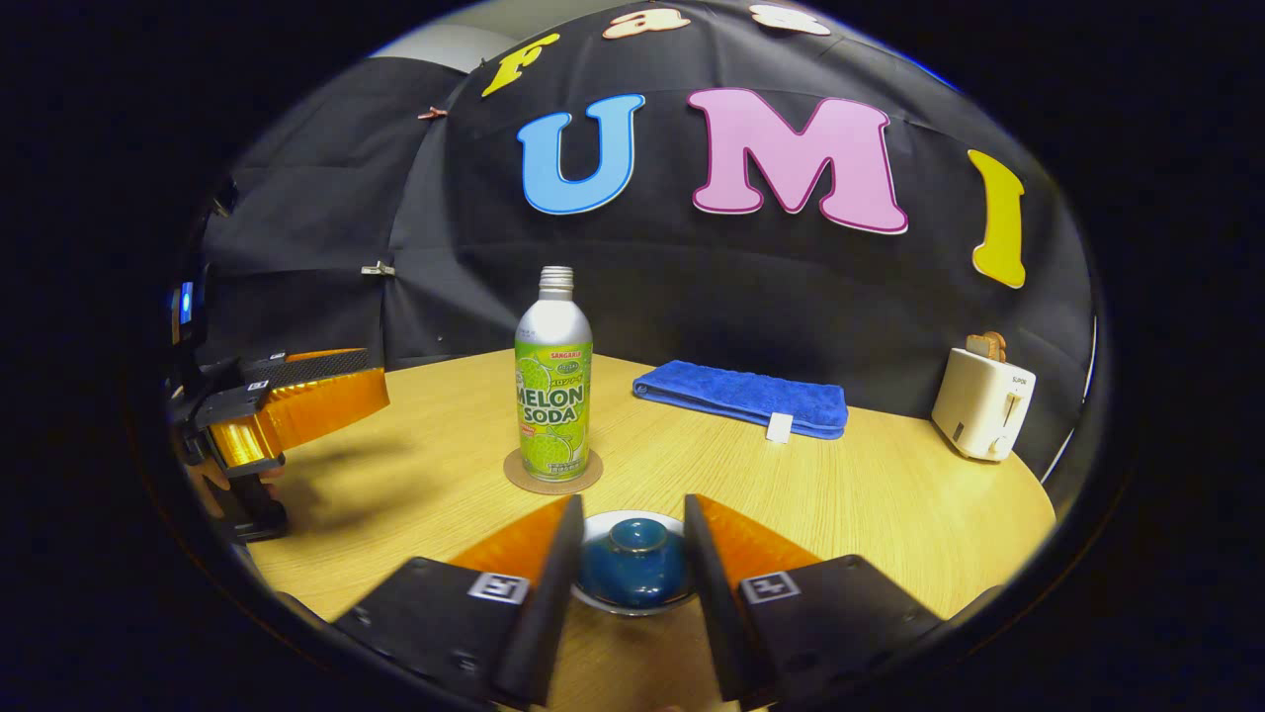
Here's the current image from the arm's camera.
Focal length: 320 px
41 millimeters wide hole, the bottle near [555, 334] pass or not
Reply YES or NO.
NO

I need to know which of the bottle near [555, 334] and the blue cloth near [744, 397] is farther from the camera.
The blue cloth

